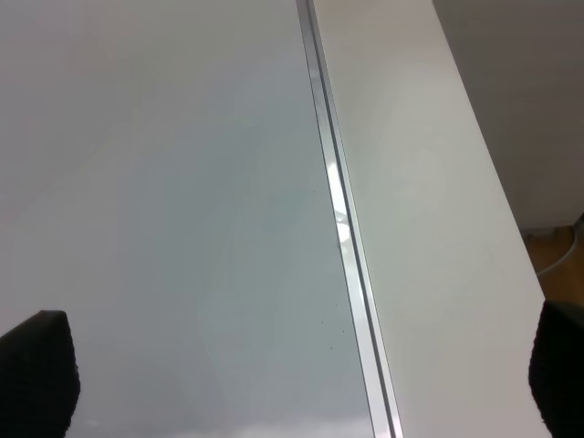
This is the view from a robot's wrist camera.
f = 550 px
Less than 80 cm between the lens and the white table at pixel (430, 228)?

yes

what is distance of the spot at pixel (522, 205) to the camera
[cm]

141.1 cm

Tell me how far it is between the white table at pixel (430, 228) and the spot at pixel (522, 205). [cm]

107.9 cm

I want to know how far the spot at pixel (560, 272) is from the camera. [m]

1.626 m

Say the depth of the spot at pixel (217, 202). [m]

0.437 m

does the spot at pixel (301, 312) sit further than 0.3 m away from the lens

yes

